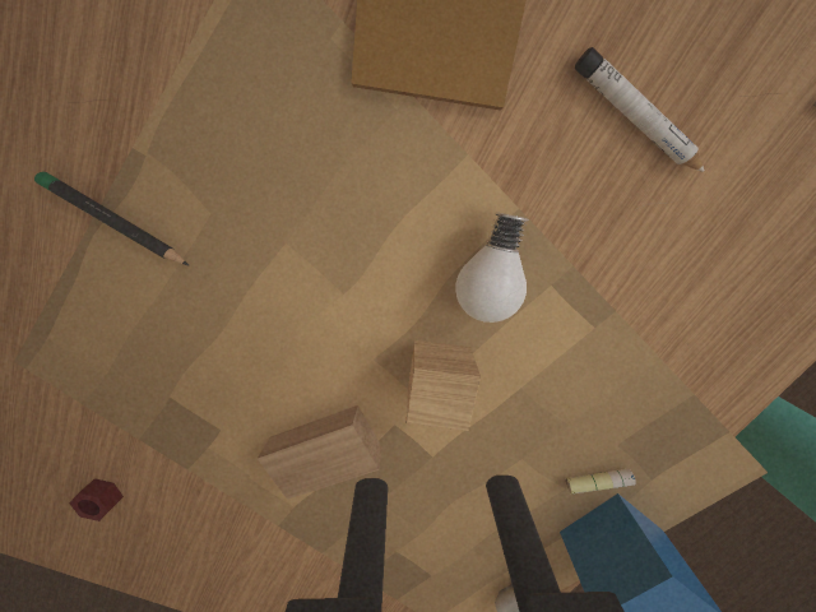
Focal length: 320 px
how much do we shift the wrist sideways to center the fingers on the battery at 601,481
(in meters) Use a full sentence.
Centering the tool tip on the battery at 601,481 calls for a sideways translation of 0.13m to the right.
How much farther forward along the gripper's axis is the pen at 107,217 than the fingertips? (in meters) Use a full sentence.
The axial distance from the jaws to the pen at 107,217 is 0.10m.
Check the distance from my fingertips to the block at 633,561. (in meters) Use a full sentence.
The distance separating the block at 633,561 from the fingertips is 0.19m.
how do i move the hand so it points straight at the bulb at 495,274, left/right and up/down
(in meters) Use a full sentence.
The in-plane displacement between the gripper axis and the bulb at 495,274 amounts to 0.03m to the right and 0.06m up.
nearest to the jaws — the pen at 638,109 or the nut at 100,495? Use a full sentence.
Between the pen at 638,109 and the nut at 100,495, the closer to the fingers is the pen.
